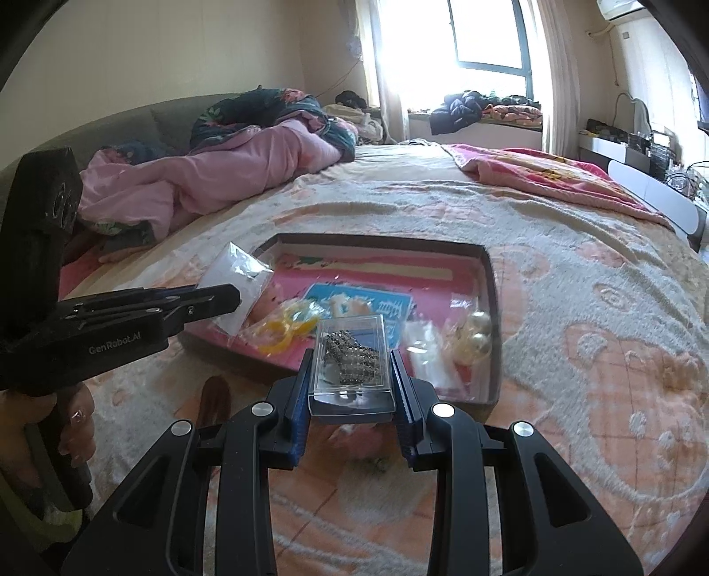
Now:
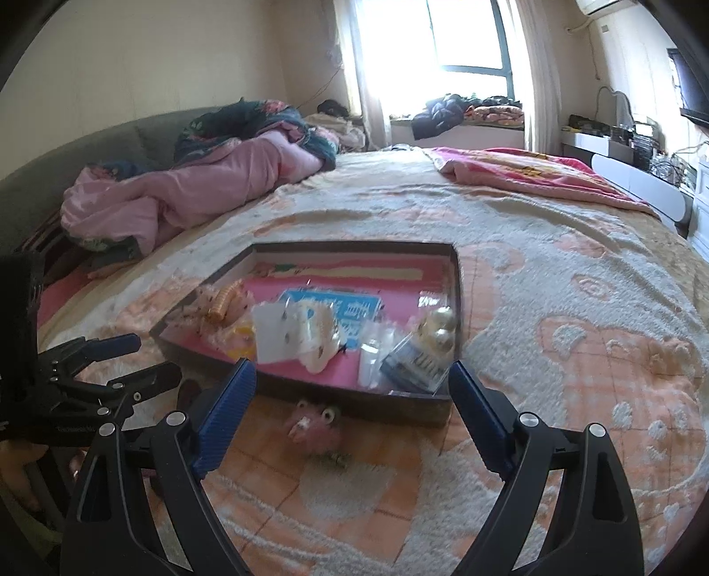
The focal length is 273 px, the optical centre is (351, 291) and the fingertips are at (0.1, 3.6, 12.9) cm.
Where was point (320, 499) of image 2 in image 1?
[359, 504]
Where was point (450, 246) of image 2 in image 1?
[482, 248]
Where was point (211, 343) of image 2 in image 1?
[238, 337]
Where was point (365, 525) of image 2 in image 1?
[405, 528]
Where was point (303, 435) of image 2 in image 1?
[346, 440]
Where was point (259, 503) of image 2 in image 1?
[296, 509]
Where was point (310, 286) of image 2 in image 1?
[339, 281]
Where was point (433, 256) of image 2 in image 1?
[462, 256]
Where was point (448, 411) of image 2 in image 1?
[488, 415]
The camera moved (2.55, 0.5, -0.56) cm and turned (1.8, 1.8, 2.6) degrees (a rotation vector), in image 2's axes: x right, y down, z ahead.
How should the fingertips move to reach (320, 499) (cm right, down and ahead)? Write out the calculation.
Match in image 1: (359, 504)
Lens distortion: too large to triangulate
Estimated depth ~ 12.7 cm
Right of the camera ~ -1.8 cm
Down from the camera ~ 12.4 cm
From the fingertips = (right, down, depth) - fingertips = (-1.8, 12.4, 12.7) - (0.1, 3.6, 12.9) = (-1.9, 8.8, -0.2) cm
Between the fingers? no
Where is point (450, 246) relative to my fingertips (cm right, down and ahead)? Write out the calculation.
Match in image 1: (482, 248)
Lens distortion: too large to triangulate
Estimated depth ~ 31.2 cm
Right of the camera ~ 12.0 cm
Down from the camera ~ -5.4 cm
From the fingertips = (right, down, depth) - fingertips = (12.0, -5.4, 31.2) - (0.1, 3.6, 12.9) = (11.9, -9.0, 18.3) cm
Between the fingers? no
